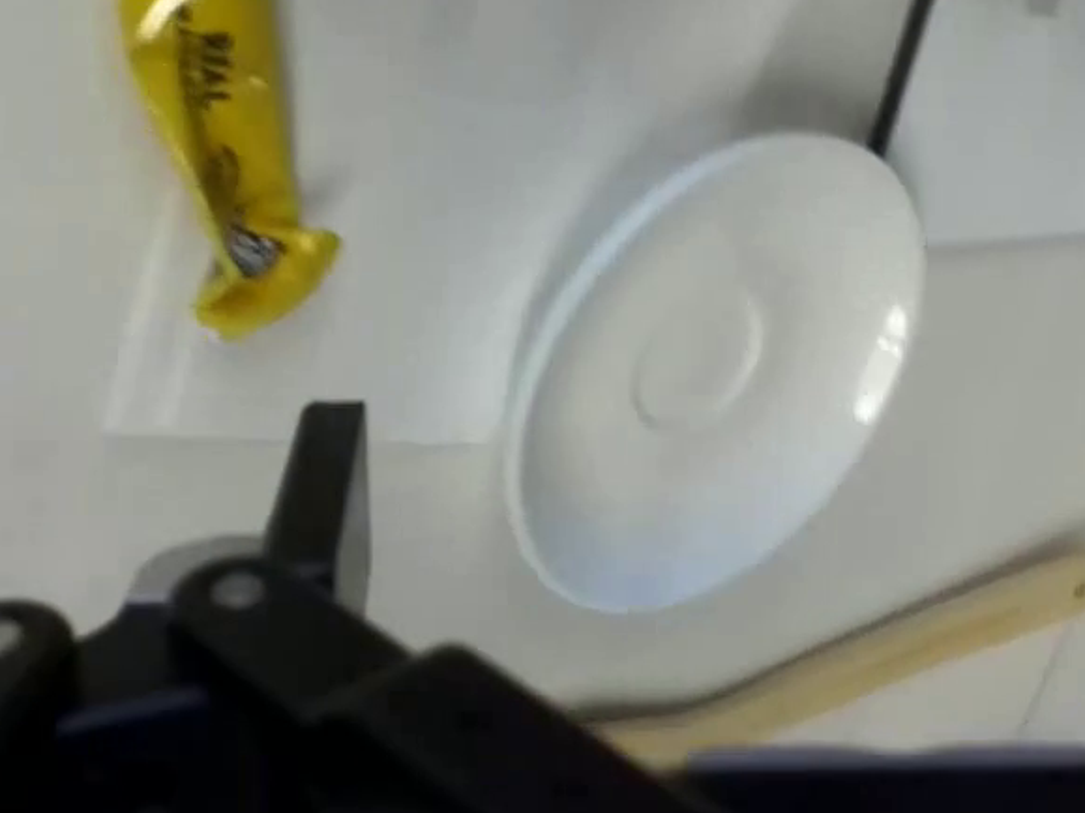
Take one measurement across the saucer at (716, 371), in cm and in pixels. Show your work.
True size ≈ 12.2 cm
Edge pixels: (536, 573), (889, 168)
Size in pixels = √((889 − 536)² + (573 − 168)²) = 537 px
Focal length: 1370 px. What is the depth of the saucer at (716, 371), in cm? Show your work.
Depth = focal length × true size / size in pixels = 1370 × 12.2 / 537 = 31.1 cm
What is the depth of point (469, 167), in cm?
26.2
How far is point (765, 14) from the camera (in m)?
0.287
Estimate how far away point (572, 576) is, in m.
0.322
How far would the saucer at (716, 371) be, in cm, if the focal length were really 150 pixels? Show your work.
Depth = focal length × true size / size in pixels = 150 × 12.2 / 537 = 3.4 cm
